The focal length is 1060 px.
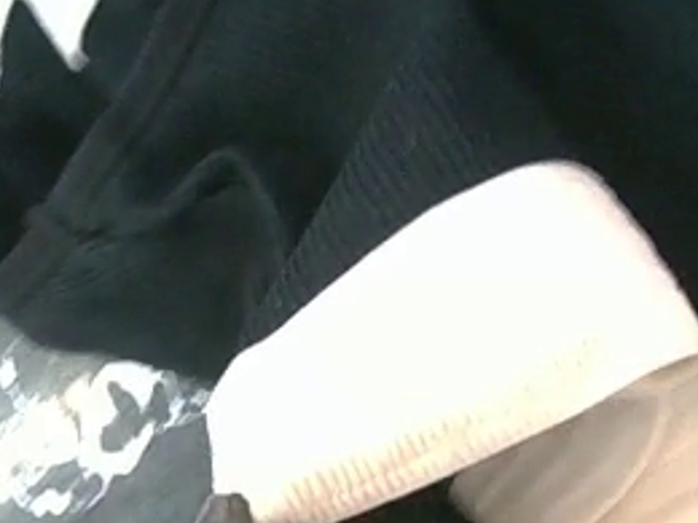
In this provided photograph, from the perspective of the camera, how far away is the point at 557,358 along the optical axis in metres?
0.13

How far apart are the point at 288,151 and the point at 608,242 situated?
0.07 meters

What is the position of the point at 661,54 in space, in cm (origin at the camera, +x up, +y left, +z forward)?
(3.6, -5.6, 19.9)

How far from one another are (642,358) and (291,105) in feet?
0.27

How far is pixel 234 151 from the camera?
19.0cm

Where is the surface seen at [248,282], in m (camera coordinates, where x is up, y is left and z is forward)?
(-0.004, 0.020, 0.209)

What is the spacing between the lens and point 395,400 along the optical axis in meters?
0.14

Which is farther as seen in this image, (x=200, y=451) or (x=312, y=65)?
(x=200, y=451)

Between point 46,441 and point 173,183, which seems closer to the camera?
point 173,183

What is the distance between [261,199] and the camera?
0.19 m

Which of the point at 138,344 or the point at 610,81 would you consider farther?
the point at 138,344

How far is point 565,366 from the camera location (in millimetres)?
132

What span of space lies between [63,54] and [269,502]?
0.461ft

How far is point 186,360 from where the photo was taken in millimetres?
233

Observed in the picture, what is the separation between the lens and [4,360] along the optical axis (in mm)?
285

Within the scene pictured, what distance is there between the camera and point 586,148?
20.5cm

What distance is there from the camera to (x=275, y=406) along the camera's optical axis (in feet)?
0.46

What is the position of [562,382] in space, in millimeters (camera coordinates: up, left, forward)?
(-15, -26, 132)

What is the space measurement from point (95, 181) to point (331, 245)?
2.88 inches

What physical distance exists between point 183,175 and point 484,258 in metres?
0.08

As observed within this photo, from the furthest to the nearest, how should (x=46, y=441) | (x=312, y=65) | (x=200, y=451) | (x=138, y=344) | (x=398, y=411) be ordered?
(x=46, y=441) > (x=200, y=451) > (x=138, y=344) > (x=312, y=65) > (x=398, y=411)

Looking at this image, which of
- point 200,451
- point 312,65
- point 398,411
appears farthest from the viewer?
point 200,451

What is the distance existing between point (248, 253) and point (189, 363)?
4.2cm
